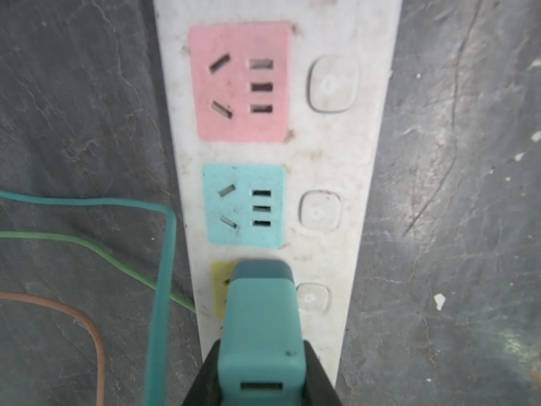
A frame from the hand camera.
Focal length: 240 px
Prompt: Which of the power strip or the empty blue socket near x=243, y=206 does not have the other one to its right, from the camera's view?
A: the empty blue socket
B: the power strip
Response: B

Prompt: For a loop over y counting down from height-1 in top-left-origin pixel coordinates, which is reached first, the teal plug or the empty blue socket near x=243, y=206?
A: the empty blue socket
B: the teal plug
Response: B

Prompt: If the arm must approach the power strip from the side without crossing over the empty blue socket near x=243, y=206 in the image, should it come from the left or right?
A: left
B: right
Response: B

